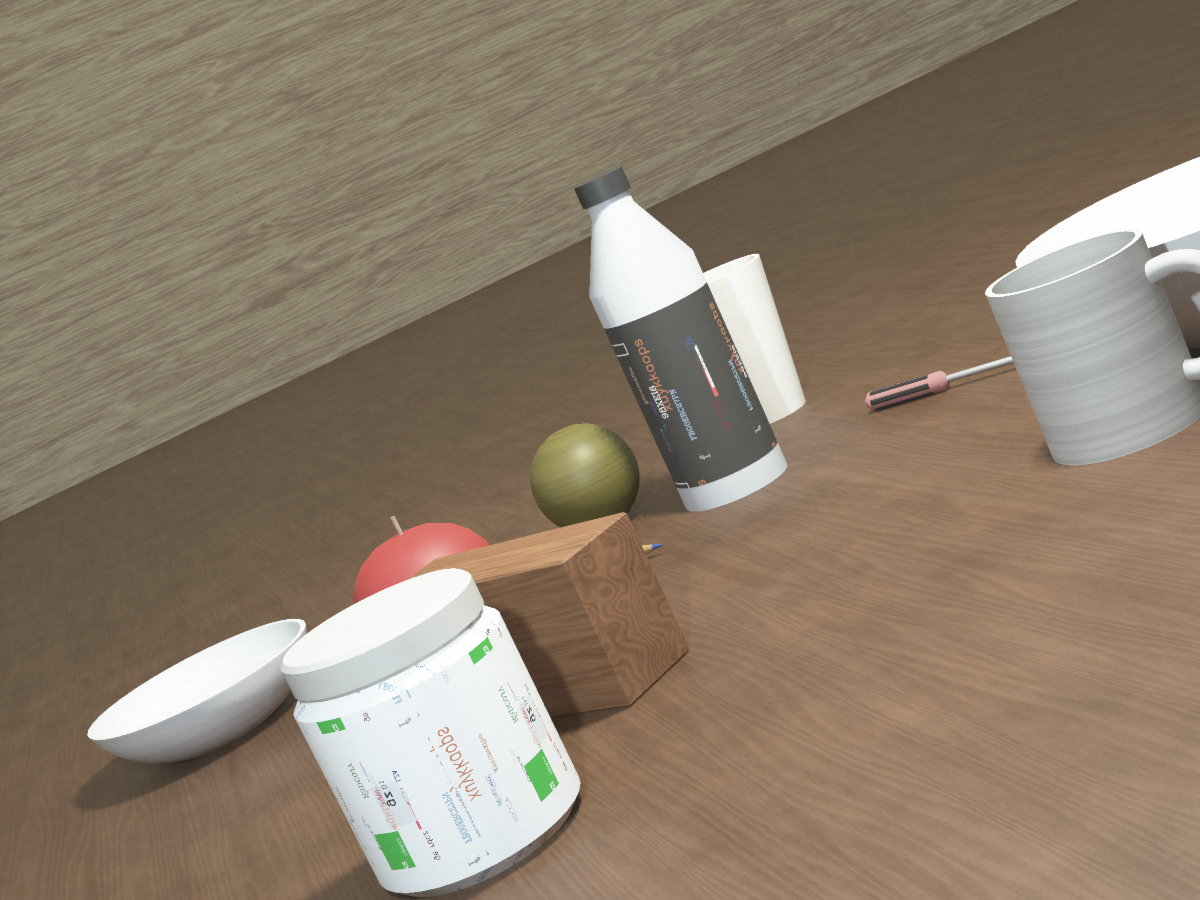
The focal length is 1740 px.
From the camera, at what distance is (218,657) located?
1.055m

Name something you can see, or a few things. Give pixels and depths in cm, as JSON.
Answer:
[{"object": "ball", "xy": [584, 475], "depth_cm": 102.5}, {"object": "jar", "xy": [431, 734], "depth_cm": 61.2}]

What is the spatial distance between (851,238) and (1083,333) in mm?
1070

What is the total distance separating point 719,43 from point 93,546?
193.2 centimetres

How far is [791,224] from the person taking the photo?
7.108 ft

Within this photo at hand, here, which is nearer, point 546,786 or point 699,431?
point 546,786

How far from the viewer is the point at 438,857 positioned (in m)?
0.621

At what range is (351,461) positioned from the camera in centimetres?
187.1

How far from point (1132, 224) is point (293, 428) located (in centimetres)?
168.5

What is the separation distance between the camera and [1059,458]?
31.10 inches

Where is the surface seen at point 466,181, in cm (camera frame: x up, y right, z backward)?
(53.6, -26.6, -346.9)

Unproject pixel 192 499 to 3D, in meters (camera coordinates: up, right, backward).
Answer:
(-0.062, -0.514, -2.193)

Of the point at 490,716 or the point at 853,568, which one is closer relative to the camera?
the point at 490,716

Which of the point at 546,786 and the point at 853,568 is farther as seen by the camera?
the point at 853,568

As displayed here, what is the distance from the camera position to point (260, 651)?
1046 millimetres

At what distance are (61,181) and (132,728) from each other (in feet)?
8.018

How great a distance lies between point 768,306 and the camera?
113.0 cm

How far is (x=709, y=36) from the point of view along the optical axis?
11.800 ft
